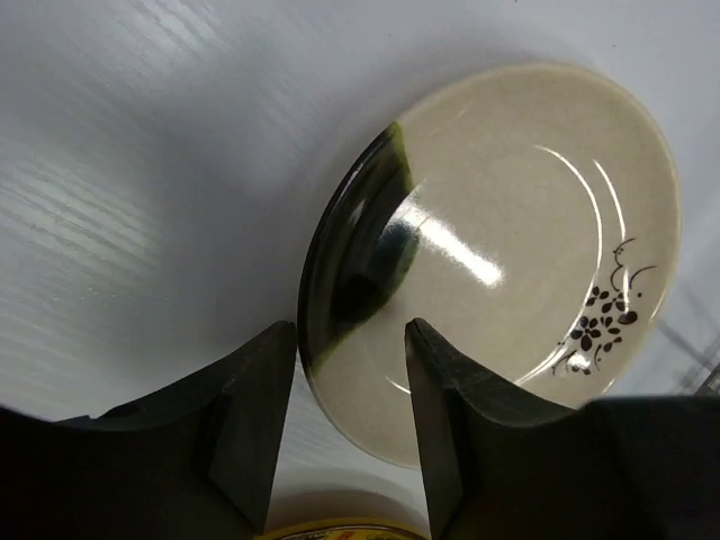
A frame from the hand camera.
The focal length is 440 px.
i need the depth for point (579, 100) 14.0 centimeters
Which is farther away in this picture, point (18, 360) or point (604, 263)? point (604, 263)
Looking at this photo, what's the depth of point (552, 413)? 6.6 centimeters
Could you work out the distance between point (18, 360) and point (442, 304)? 13.4 centimeters
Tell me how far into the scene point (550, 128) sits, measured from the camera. 14.4 centimeters
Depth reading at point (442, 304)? 16.1 centimeters
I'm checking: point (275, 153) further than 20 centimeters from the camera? nope
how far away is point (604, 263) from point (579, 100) 6.9 centimeters
